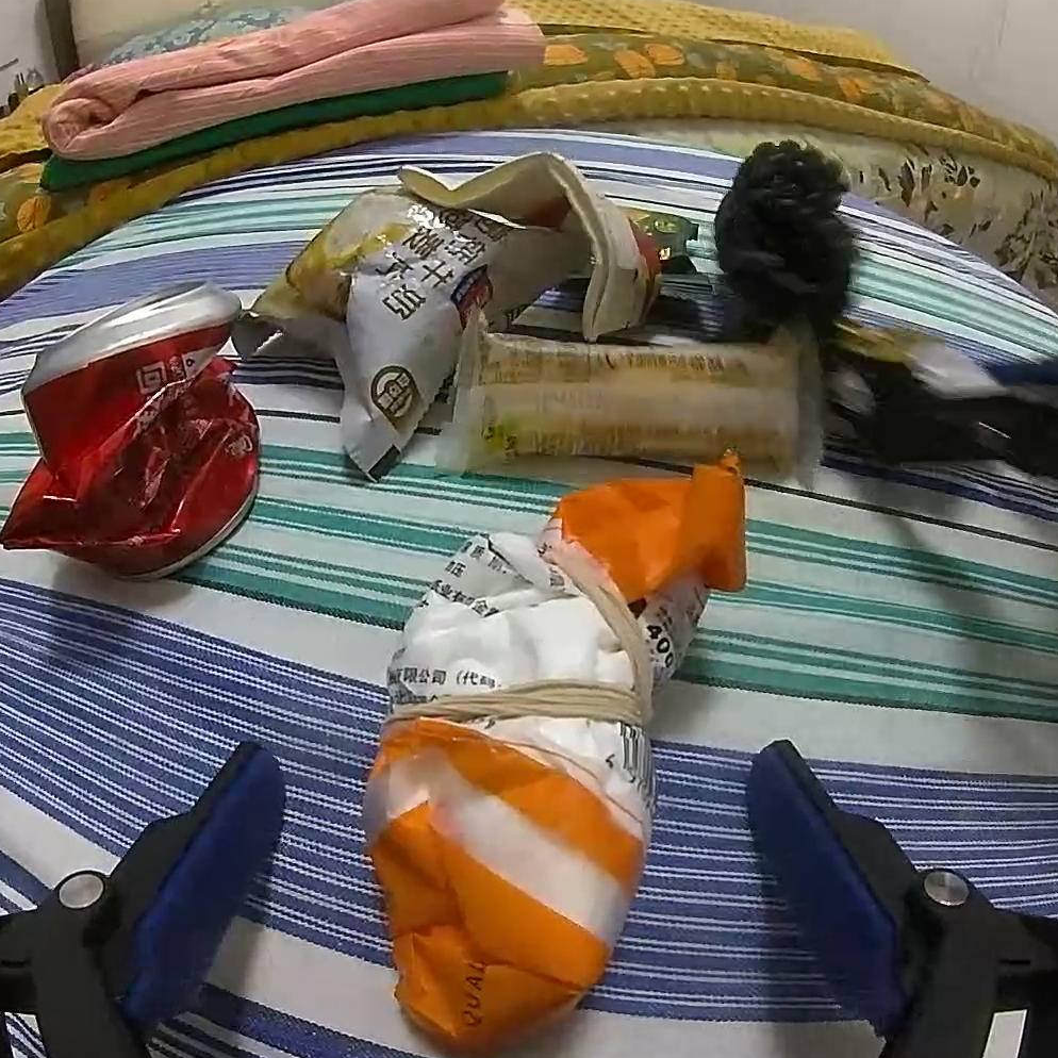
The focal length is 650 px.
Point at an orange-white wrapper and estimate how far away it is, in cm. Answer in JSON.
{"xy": [505, 830], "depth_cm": 8.1}
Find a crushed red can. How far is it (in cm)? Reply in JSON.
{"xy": [144, 474], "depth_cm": 13.3}
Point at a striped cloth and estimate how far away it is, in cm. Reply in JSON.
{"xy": [1007, 672], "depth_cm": 13.1}
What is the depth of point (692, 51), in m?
0.439
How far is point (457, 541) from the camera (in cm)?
15.3
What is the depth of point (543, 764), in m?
0.085
